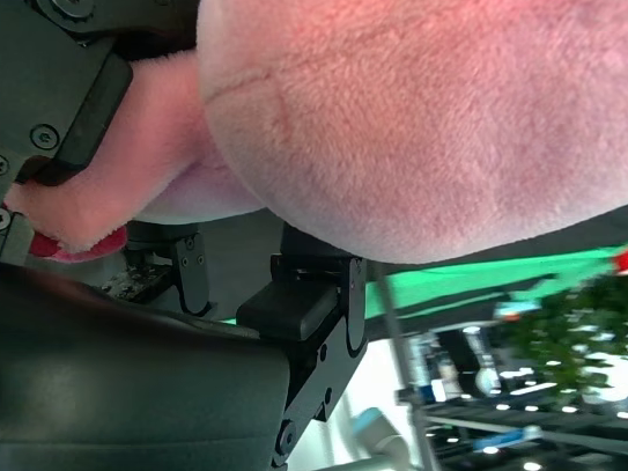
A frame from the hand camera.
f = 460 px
the doll seen at (x=413, y=96)–pixel (x=544, y=133) distance (centimetres) ... 2.1
depth at the doll seen at (x=413, y=96) (centimetres) ... 6.8
3D dist pixel (x=170, y=102) to pixel (x=119, y=14) (centimetres) ... 1.5
depth at pixel (x=56, y=31) (centimetres) ... 6.3
pixel (x=544, y=133) z distance from camera (centimetres) ... 7.1
lens-to-pixel (x=170, y=102) distance (centimetres) ... 7.8
viewer distance to pixel (x=119, y=14) (centimetres) ... 6.9
